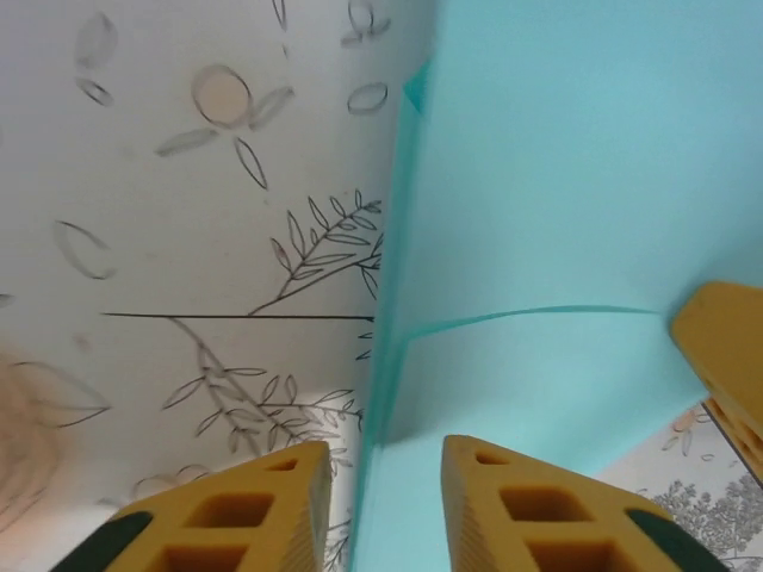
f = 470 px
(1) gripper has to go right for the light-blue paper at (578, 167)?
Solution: Yes
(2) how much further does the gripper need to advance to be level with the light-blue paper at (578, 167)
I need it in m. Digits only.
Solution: 0.038
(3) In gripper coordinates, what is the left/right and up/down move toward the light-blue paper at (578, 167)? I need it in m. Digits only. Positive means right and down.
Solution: [0.044, -0.051]
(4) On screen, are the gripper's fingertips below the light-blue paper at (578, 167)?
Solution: Yes
